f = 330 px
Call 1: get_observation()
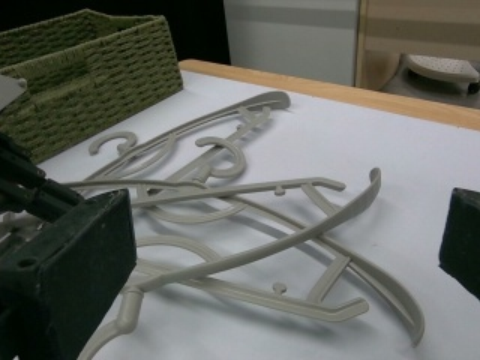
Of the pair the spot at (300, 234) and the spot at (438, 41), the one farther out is the spot at (438, 41).
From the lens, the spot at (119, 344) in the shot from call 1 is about 233 mm away.
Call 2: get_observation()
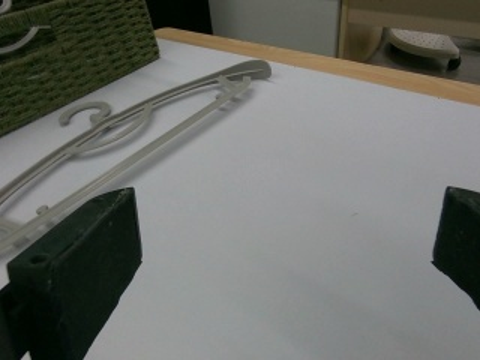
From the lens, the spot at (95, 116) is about 424 mm away.
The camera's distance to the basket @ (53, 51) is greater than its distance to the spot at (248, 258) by 186 mm.
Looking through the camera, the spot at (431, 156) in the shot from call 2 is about 302 mm away.
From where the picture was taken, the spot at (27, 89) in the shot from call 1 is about 415 mm away.
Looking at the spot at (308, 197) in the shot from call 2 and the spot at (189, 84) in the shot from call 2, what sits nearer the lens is the spot at (308, 197) in the shot from call 2.
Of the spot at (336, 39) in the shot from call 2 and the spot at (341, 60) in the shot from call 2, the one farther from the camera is the spot at (336, 39) in the shot from call 2.
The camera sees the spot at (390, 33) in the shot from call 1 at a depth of 1303 mm.
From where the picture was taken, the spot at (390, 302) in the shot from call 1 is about 213 mm away.
